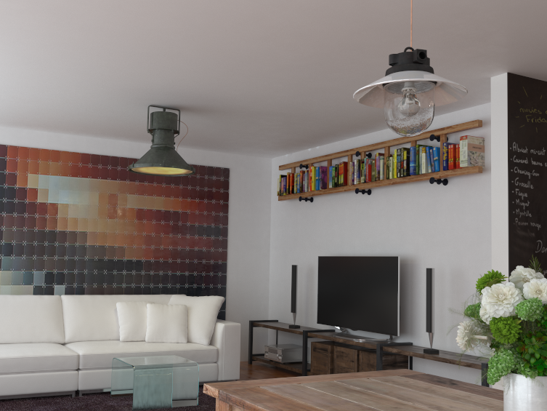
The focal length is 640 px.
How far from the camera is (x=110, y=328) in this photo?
19.8ft

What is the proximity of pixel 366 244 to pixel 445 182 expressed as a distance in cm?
117

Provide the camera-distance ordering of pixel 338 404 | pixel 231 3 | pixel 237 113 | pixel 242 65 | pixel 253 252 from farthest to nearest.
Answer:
1. pixel 253 252
2. pixel 237 113
3. pixel 242 65
4. pixel 231 3
5. pixel 338 404

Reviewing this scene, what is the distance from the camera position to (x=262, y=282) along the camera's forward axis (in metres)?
7.96

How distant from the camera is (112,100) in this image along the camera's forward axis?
211 inches

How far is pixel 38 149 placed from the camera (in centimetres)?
665

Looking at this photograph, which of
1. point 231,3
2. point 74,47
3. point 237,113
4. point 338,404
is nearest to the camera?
point 338,404

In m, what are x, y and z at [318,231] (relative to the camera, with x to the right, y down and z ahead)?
(0.50, 0.29, 7.17)

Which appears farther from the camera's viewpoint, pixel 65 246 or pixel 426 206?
pixel 65 246

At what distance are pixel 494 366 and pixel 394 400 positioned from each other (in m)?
0.53

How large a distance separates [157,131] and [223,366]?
2.27 m

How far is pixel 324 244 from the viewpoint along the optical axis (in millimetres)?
7064

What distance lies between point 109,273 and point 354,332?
8.84 ft

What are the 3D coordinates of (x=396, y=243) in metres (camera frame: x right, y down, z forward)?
(1.15, 0.35, 6.09)

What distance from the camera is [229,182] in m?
7.79

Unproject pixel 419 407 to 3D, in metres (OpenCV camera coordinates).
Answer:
(0.45, 0.63, 2.02)

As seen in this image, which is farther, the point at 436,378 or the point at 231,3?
the point at 231,3

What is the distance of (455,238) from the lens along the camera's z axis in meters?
5.47

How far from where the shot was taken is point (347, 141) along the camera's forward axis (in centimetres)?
683

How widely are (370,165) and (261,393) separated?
4.33 meters

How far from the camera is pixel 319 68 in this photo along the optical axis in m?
4.43

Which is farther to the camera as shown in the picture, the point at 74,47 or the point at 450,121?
the point at 450,121

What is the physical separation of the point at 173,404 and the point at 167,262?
247 cm
